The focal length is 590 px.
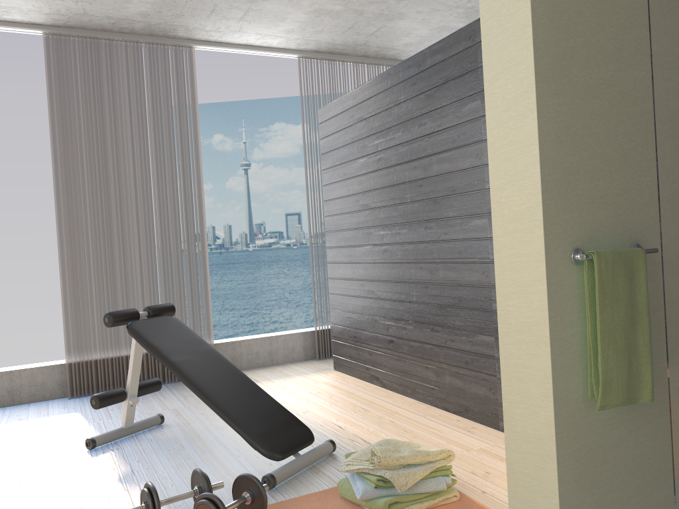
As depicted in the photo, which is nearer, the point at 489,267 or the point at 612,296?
the point at 612,296

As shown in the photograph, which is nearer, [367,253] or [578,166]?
[578,166]

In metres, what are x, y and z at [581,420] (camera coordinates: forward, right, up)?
(1.61, 0.66, -0.45)

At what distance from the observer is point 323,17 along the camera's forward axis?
14.7 ft

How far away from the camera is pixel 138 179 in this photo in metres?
4.62

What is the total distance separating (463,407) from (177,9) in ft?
10.9

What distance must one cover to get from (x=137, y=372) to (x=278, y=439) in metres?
1.08

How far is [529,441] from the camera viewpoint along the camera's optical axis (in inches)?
65.0

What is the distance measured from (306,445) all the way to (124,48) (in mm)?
3454

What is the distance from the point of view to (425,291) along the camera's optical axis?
11.8 feet

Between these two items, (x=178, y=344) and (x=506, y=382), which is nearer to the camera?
(x=506, y=382)

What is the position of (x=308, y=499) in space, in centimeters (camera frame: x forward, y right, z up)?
(238, -13, -99)

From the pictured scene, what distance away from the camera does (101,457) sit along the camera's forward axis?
10.0ft

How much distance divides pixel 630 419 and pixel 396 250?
2279 mm

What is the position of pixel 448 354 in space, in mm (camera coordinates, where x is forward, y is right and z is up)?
(3428, 636, -582)

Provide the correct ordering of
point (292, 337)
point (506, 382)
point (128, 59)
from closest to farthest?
point (506, 382) < point (128, 59) < point (292, 337)

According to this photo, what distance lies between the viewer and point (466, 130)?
3159 millimetres

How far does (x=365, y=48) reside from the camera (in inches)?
207

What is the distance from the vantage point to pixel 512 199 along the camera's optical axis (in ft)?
5.42

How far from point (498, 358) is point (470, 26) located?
5.70 ft

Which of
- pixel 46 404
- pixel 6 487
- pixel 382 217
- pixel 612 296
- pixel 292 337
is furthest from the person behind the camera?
pixel 292 337

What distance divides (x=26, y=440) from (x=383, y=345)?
228 centimetres

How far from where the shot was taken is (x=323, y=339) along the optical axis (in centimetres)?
531
